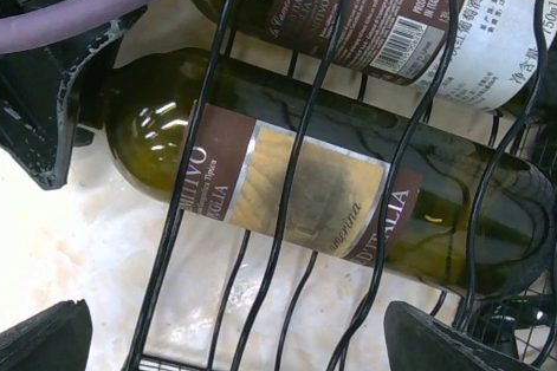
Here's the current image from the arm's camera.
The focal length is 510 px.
Input: Which horizontal direction in the image must a gripper holding the wine bottle located at (140,105) go to deliver it to the brown label located at (397,14), right or left?
Output: right
Input: To slide the wine bottle located at (140,105) until it touches the brown label located at (397,14), which way, left or right, must the wine bottle located at (140,105) be pushed as seen in the image?
Output: right
